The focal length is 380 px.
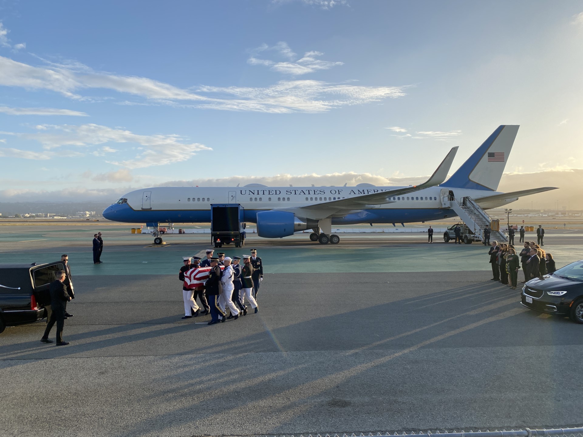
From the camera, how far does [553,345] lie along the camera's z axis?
25.4ft

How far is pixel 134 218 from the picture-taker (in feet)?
101

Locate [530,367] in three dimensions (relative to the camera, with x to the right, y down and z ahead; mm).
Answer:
(4147, 2587, 6648)

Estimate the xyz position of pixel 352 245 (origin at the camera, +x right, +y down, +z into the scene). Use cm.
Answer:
(472, 208, 2936)

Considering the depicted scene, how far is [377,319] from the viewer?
973 cm

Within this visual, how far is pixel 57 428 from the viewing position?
4.83m

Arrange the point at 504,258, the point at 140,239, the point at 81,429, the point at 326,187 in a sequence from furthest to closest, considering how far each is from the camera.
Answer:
the point at 140,239
the point at 326,187
the point at 504,258
the point at 81,429

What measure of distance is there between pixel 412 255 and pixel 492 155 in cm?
1676

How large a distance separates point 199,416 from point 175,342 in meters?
3.25

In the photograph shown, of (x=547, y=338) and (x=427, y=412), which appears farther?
(x=547, y=338)

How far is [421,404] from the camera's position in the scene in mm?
5395

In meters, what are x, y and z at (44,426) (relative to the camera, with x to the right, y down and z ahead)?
(-3.16, 2.66, 4.90)

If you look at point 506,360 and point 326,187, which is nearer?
point 506,360

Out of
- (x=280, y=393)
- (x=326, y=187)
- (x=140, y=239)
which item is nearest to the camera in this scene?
(x=280, y=393)

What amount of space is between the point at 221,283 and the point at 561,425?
7250 mm

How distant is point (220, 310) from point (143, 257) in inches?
575

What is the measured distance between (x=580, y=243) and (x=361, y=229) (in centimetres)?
2741

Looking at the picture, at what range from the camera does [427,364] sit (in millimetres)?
6855

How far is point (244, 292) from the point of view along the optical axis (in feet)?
34.9

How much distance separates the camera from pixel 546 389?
5805 millimetres

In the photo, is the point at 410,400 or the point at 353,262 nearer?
the point at 410,400

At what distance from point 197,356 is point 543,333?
24.7 feet

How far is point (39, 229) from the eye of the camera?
5825 centimetres
